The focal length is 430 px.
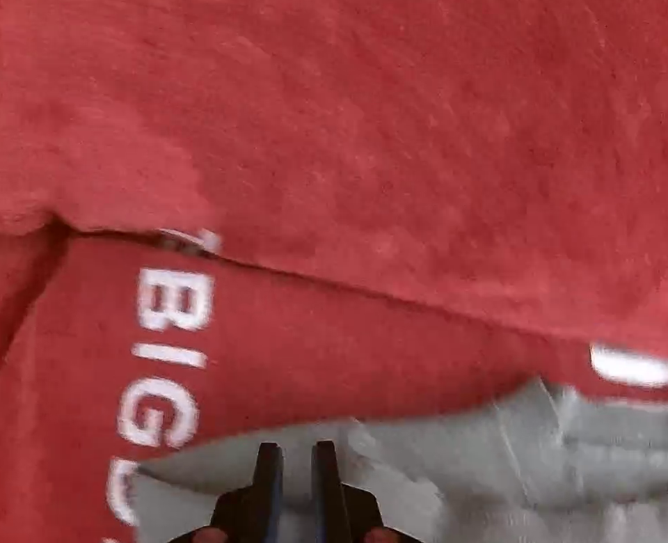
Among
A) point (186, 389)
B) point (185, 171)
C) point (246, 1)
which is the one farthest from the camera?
point (186, 389)

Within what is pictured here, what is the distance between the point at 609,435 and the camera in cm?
18.4

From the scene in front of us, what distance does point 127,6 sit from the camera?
0.278 ft

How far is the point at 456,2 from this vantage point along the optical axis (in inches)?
3.05

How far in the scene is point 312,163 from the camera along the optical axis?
117mm

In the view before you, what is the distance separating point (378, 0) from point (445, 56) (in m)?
0.020

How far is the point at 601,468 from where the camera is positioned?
172 millimetres

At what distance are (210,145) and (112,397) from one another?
11.8 cm

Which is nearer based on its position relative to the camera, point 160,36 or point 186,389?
point 160,36

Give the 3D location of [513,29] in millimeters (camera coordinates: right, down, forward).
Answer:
(40, -55, 79)

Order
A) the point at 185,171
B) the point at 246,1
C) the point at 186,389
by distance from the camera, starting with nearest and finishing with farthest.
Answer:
the point at 246,1
the point at 185,171
the point at 186,389

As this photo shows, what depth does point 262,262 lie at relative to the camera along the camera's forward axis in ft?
0.598

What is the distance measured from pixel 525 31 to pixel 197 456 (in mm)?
166

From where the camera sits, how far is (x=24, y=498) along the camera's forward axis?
13.4 cm

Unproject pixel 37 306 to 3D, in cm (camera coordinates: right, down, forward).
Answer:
(-15.8, 1.3, 19.1)

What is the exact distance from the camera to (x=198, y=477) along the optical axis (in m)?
0.133

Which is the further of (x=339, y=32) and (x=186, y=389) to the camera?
(x=186, y=389)

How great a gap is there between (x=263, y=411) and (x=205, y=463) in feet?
0.114

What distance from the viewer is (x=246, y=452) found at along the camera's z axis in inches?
5.62

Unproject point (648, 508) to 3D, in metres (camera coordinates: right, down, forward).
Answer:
(0.180, 0.118, 0.163)

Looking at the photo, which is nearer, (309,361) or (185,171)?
(185,171)

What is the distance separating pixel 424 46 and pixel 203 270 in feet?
0.448

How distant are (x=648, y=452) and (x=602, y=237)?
16.1 cm
